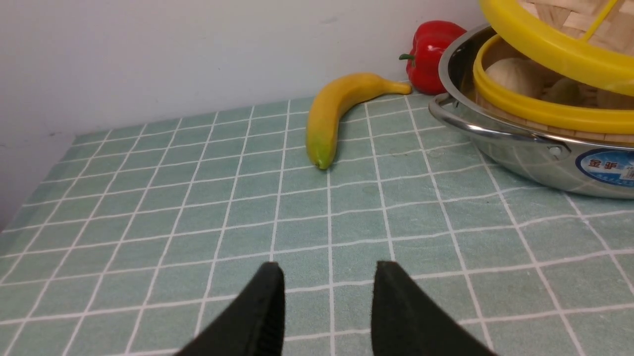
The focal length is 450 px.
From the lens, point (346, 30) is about 512 millimeters away.
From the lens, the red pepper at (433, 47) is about 475 millimeters away.
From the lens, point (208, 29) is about 500 millimeters away.
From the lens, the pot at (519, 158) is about 342 millimeters away.
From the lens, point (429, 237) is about 337 millimeters away.
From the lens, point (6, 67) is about 509 millimeters away.
